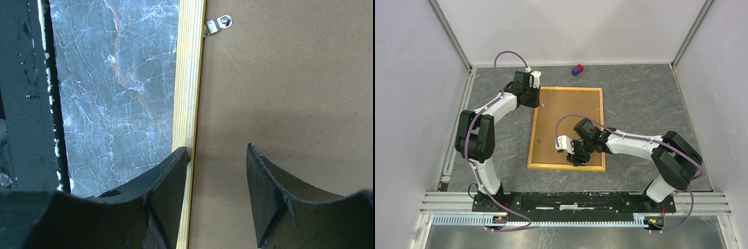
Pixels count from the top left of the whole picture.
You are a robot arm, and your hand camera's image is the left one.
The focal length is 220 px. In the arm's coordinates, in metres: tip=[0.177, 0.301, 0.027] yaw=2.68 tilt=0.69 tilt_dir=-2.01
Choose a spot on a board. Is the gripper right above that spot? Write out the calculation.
Board: at (321, 104)
Going straight down, the gripper lands at: (216, 144)
Gap right in the picture ≈ 0.071 m
Gap up in the picture ≈ 0.030 m
Picture right, in the arm's axes = (cos(yaw), sin(yaw)) = (cos(2.68), sin(2.68)) = (-0.895, 0.445)
Picture up, in the arm's axes = (-sin(yaw), cos(yaw)) = (-0.445, -0.895)
Move = gap right × picture right + gap up × picture up = 0.071 × (-0.895, 0.445) + 0.030 × (-0.445, -0.895) = (-0.077, 0.005) m
Target = tip + move = (0.177, 0.301) + (-0.077, 0.005) = (0.100, 0.306) m
Distance to move = √((-0.077)² + 0.005²) = 0.077 m
Lined up (within 0.02 m)? 0.077 ≥ 0.02, so no
